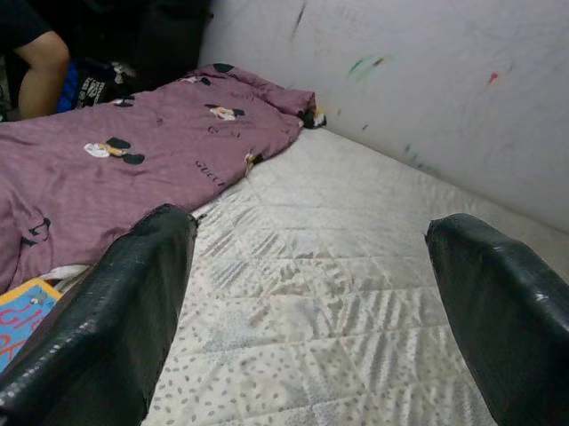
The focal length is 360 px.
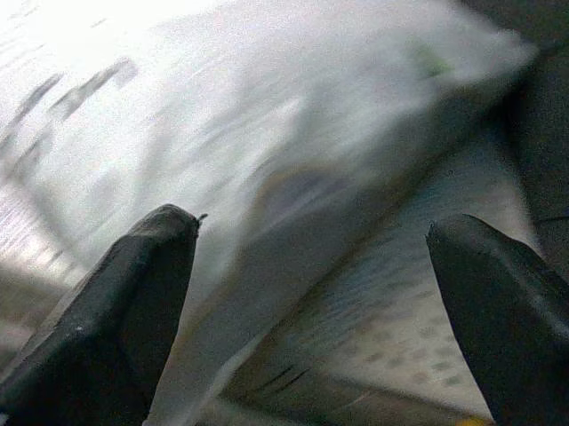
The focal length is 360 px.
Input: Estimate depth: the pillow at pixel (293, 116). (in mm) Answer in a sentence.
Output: The depth is 245 mm.
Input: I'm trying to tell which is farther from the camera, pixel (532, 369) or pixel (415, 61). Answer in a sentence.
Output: That would be pixel (415, 61).
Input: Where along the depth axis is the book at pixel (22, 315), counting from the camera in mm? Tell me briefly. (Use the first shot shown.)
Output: Estimated at 469 mm.
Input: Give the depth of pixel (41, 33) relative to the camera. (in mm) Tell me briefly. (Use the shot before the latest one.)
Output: Close to 1133 mm.
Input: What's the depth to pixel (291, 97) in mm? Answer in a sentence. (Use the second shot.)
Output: Its depth is about 252 mm.
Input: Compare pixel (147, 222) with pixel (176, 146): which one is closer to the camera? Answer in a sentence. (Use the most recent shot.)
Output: I'd say pixel (147, 222).
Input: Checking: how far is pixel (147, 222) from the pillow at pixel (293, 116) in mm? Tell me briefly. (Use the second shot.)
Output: 176 mm or so.
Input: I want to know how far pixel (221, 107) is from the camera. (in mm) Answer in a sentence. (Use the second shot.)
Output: Its depth is about 235 mm.
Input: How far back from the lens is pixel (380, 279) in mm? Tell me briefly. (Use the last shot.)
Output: Depth: 330 mm.
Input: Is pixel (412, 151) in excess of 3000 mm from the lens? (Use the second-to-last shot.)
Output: no
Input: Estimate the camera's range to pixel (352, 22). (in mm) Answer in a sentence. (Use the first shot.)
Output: I'd say 1334 mm.
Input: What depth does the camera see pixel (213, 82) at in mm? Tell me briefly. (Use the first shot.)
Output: About 1433 mm from the camera.
